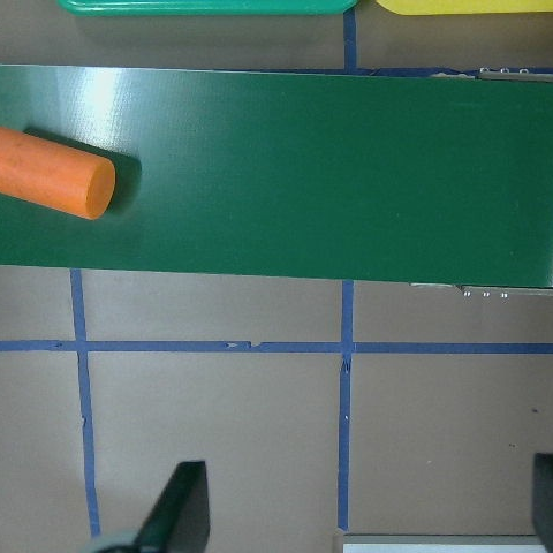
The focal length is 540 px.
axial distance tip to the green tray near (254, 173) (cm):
25
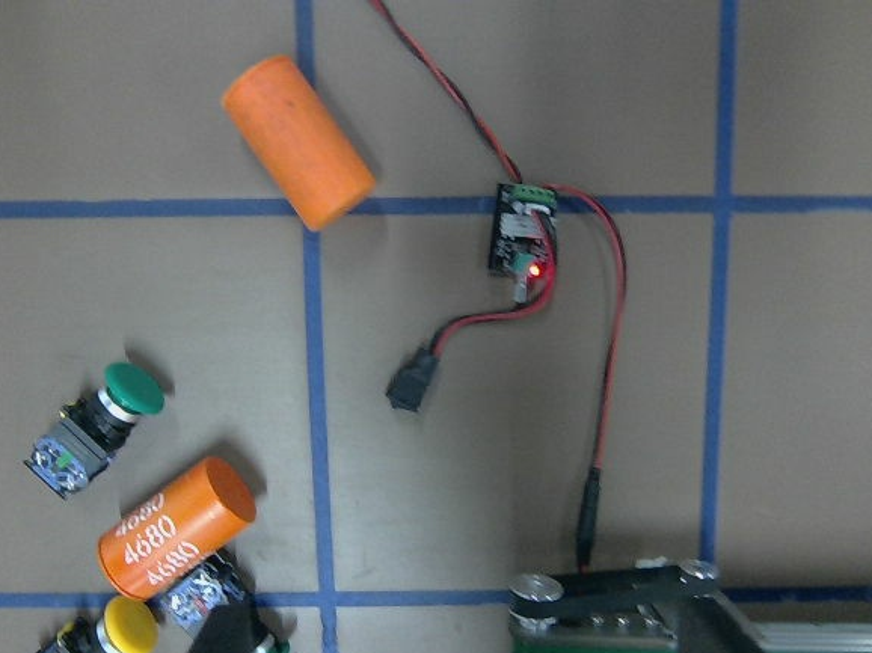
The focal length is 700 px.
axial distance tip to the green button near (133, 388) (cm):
24
